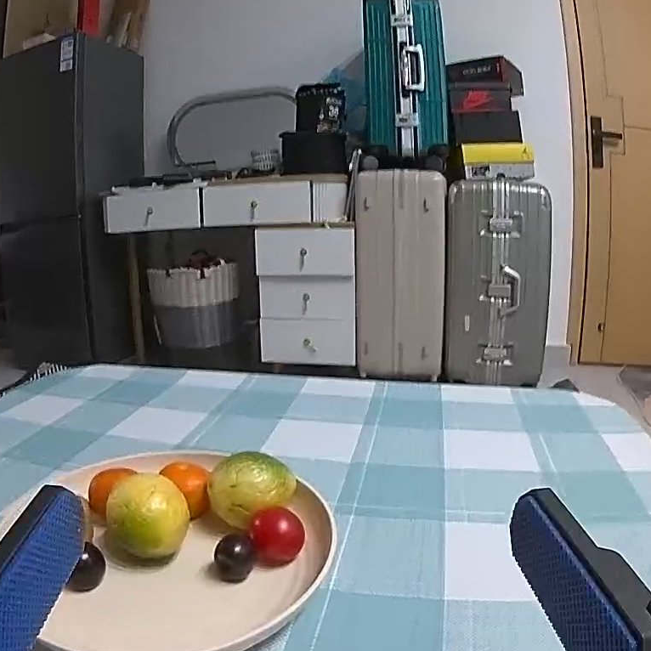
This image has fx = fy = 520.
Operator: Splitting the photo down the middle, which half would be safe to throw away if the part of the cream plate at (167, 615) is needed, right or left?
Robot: right
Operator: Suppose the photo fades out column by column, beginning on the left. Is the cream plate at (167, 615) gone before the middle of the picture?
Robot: yes
